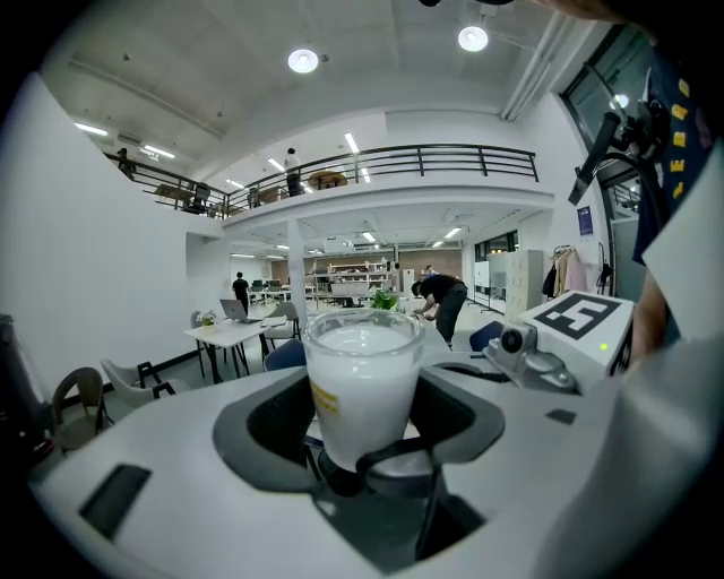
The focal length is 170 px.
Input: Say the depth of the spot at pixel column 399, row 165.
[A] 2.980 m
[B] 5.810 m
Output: A
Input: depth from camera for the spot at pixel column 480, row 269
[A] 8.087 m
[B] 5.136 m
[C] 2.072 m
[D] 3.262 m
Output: B
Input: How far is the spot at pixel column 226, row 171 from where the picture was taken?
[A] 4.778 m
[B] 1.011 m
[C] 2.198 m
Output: A
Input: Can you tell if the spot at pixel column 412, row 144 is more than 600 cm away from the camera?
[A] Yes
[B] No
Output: B
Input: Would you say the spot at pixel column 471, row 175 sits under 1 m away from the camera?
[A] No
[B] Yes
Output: A
